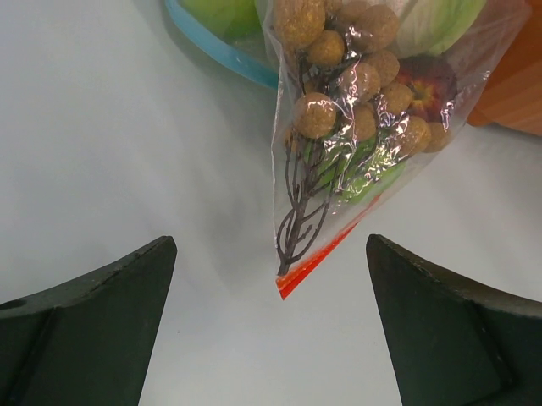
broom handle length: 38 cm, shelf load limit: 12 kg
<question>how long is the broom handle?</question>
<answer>the broom handle is 38 cm long.</answer>
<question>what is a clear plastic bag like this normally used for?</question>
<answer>holding or storing things</answer>
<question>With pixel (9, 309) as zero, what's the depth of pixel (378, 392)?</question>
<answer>Roughly 18.0cm.</answer>
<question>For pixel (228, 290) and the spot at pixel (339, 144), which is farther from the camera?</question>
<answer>Pixel (228, 290).</answer>
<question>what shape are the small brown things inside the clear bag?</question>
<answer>they're round, like little balls.</answer>
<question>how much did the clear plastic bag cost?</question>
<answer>i can't tell the price of the bag from a photo.</answer>
